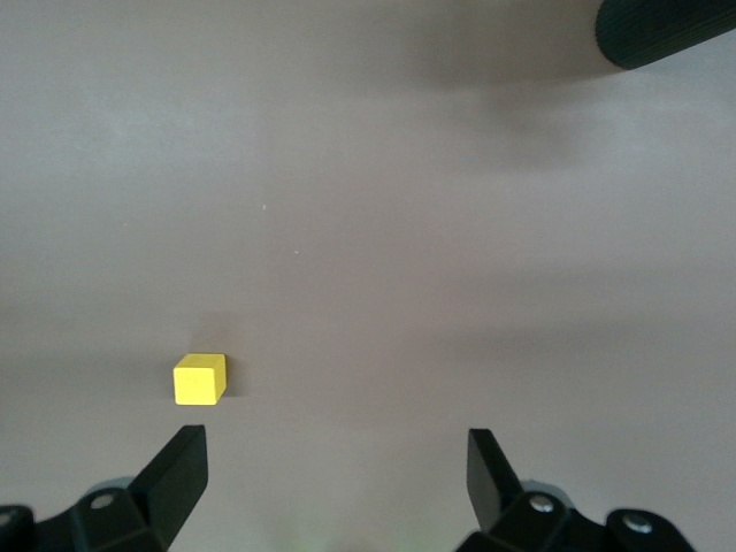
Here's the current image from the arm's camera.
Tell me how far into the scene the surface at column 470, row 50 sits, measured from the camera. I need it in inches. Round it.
In this image, the depth of the surface at column 470, row 50 is roughly 20 in.
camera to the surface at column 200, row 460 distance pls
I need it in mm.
Measured from the camera, the surface at column 200, row 460 is 144 mm away.
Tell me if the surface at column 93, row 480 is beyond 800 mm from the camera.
No
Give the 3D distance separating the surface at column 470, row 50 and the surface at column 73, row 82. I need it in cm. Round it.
The direct distance between the surface at column 470, row 50 and the surface at column 73, row 82 works out to 46 cm.
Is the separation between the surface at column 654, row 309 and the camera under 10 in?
No
